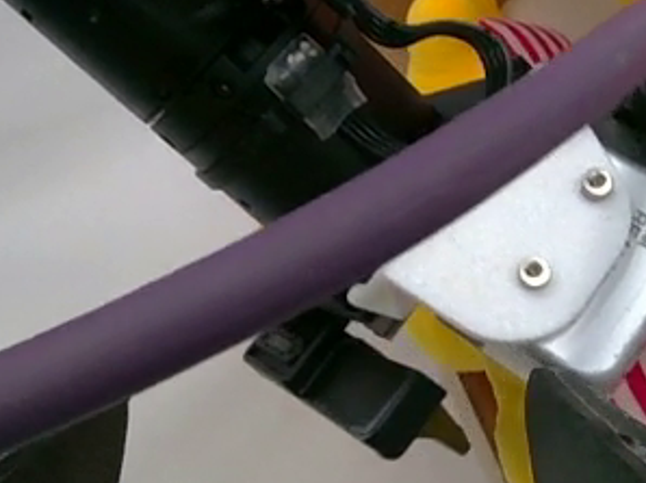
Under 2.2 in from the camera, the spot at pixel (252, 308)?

No

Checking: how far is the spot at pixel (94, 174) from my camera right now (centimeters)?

69.6 cm

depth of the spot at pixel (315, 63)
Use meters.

0.200 m

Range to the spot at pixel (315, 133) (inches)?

8.2 in

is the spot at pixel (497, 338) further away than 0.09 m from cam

Yes

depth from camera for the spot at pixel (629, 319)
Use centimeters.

14.4 cm

